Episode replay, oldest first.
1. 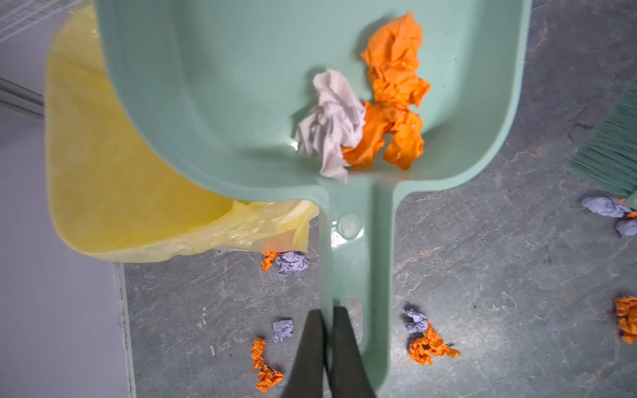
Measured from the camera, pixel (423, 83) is 11 centimetres away.
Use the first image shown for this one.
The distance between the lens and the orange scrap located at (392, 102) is 11 centimetres.
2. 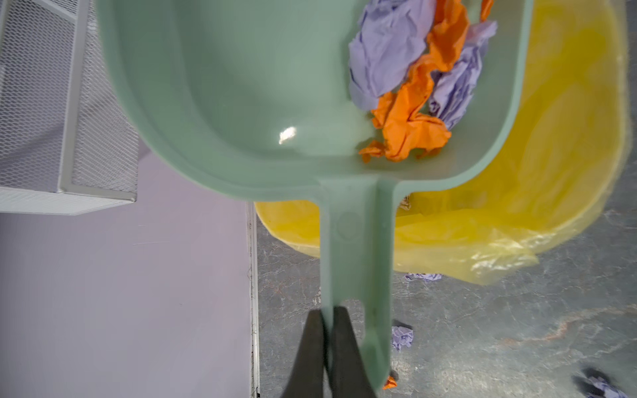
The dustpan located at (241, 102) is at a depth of 10 centimetres.
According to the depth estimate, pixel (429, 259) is 12 centimetres from the camera.
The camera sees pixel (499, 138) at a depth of 9 centimetres.
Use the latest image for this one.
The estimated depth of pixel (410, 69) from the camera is 11 centimetres.
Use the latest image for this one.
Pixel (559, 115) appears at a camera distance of 13 centimetres.
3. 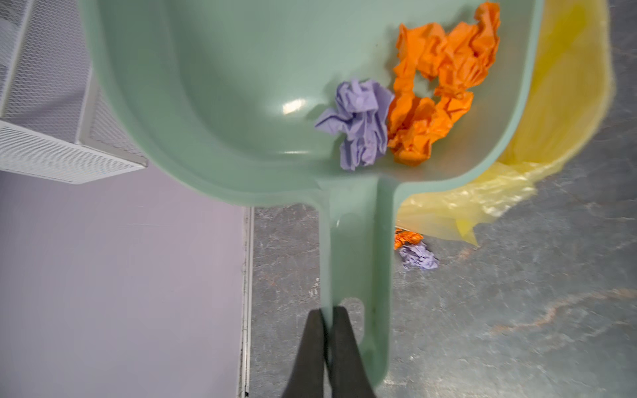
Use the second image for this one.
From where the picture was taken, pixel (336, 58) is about 10 centimetres away.
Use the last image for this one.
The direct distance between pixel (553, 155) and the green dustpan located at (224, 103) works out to 16 centimetres.
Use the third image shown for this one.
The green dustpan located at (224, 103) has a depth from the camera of 9 centimetres.
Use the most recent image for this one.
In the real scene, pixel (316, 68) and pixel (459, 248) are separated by 35 centimetres, point to point.
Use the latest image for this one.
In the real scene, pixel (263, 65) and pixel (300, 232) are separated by 40 centimetres, point to point.
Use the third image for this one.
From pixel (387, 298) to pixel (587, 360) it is 38 centimetres.
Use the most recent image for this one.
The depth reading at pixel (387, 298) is 9 centimetres.
